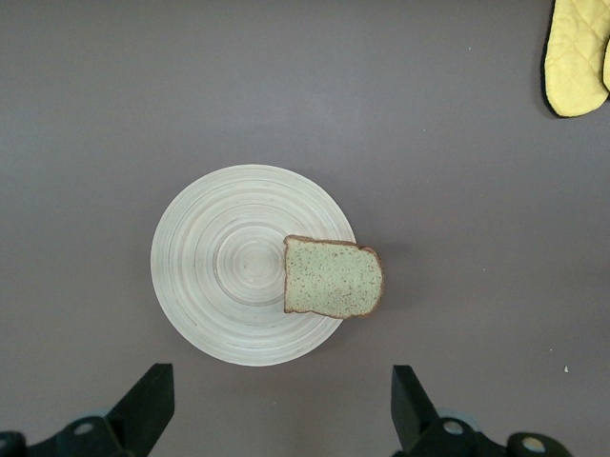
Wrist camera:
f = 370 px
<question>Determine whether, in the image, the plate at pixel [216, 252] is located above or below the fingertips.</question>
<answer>above</answer>
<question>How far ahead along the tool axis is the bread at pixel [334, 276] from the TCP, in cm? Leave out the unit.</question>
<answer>35.1</answer>
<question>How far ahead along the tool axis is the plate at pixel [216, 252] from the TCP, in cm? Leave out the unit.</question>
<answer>38.4</answer>
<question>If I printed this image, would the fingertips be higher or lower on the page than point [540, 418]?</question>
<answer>higher</answer>
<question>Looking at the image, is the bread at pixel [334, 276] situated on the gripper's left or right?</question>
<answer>right</answer>
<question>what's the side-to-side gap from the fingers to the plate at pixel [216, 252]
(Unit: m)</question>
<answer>left 0.125</answer>
